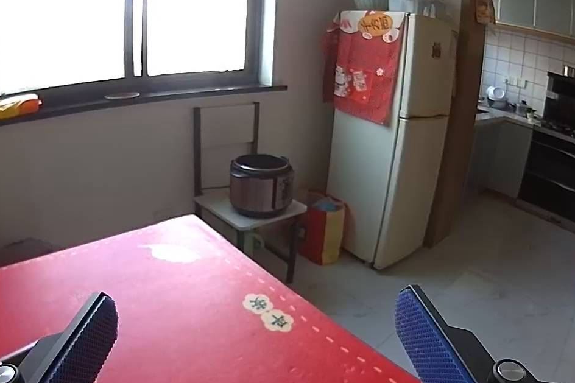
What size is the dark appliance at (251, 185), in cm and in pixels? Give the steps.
Actual size ~ 26.2 cm
Opposite edges: (229, 184), (292, 187)
Apparent size = sqrt((292 - 229)**2 + (187 - 184)**2) = 63 px
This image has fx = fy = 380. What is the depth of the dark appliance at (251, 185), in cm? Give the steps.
Depth = focal length * actual size / apparent size = 380 * 26.2 / 63 = 158.0 cm
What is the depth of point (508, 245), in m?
2.24
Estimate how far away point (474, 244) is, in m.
2.27
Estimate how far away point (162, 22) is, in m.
1.56
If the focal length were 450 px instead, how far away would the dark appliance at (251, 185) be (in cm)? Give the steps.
Depth = focal length * actual size / apparent size = 450 * 26.2 / 63 = 187.1 cm
